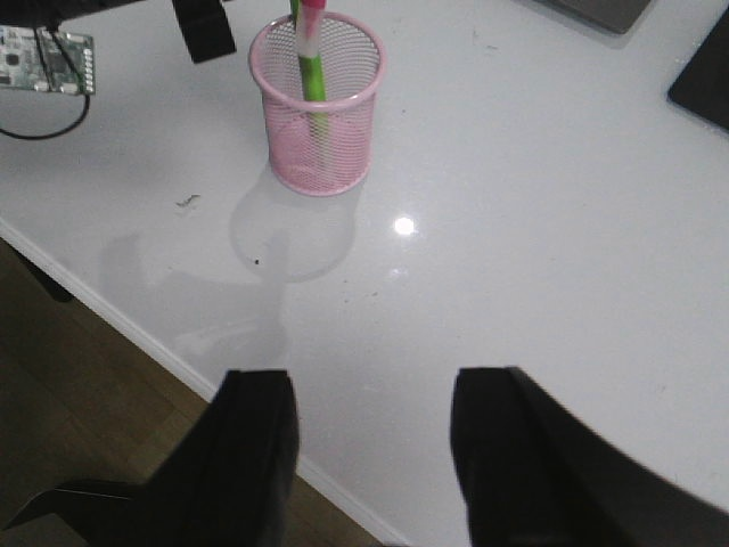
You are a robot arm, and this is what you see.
In camera coordinates, pixel <271, 452> has a depth of 89 millimetres.
Between pixel <450, 104> and pixel <500, 282>, the one more in the foreground is pixel <500, 282>.
Of pixel <284, 21> and pixel <240, 419>, the camera is closer to pixel <240, 419>.
From the viewpoint of this photo, pixel <586, 331> is 391 millimetres away.
In camera coordinates, pixel <111, 392> has a depth of 1156 millimetres.
Going straight from pixel <111, 392> to pixel <500, 282> covers 1001 millimetres.
Pixel <450, 104> lies at a distance from pixel <284, 21> of about 169 millimetres.
The 3D distance between pixel <240, 419> and pixel <271, 452> comes to 10 millimetres.
